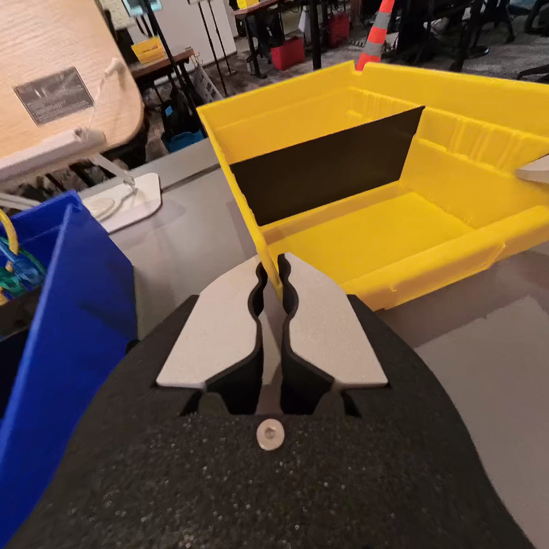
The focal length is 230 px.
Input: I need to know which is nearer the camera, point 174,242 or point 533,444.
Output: Point 533,444.
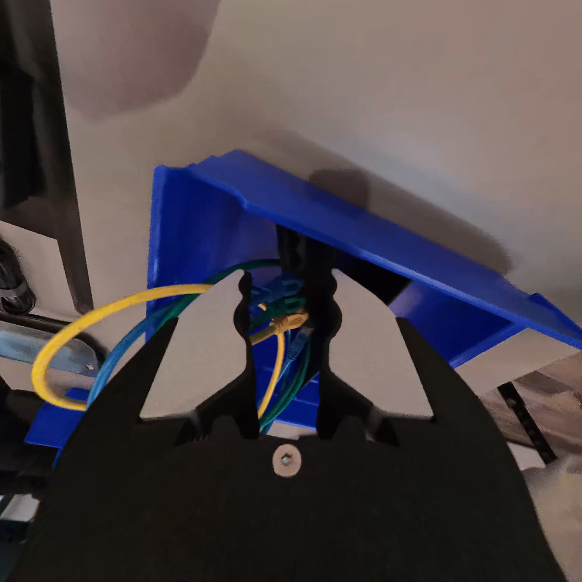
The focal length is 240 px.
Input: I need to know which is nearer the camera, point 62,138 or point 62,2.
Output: Point 62,2.
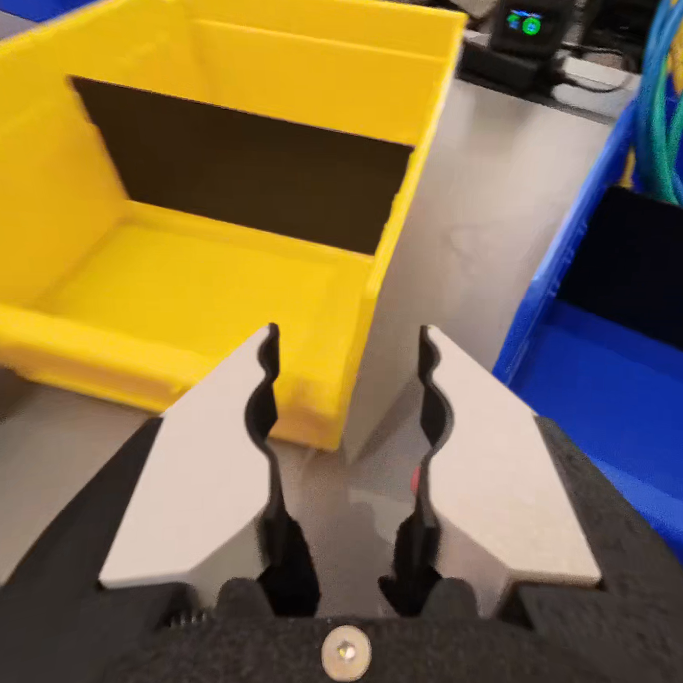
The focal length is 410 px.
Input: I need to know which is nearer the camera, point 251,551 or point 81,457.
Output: Point 251,551.
